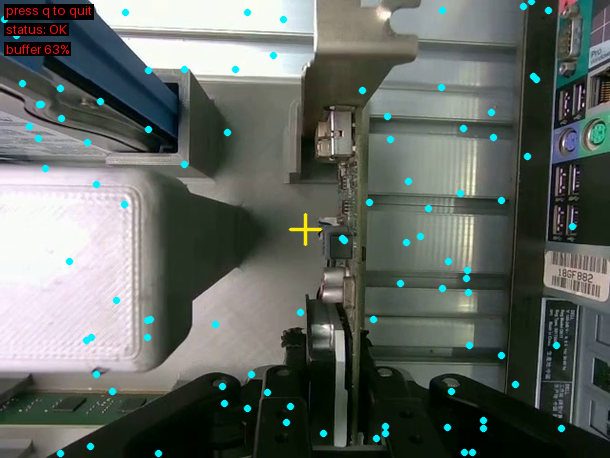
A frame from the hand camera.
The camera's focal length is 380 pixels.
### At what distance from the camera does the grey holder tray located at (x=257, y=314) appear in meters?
0.192

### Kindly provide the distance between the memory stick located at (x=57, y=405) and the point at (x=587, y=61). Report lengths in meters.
0.282

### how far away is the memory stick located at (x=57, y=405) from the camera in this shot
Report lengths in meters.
0.174

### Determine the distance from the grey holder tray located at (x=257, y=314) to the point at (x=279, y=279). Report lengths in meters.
0.021

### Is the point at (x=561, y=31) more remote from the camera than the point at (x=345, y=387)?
yes

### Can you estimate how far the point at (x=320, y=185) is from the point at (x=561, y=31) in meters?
0.132

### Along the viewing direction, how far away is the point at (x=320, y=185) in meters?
0.189

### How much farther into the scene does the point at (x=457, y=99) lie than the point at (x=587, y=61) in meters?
0.034

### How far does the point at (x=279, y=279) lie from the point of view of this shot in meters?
0.191

